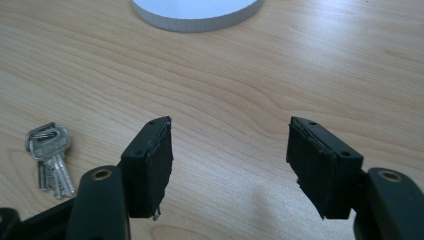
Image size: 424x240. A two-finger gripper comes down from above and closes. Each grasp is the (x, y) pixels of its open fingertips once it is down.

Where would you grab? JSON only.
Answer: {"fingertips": [[17, 172], [89, 135]]}

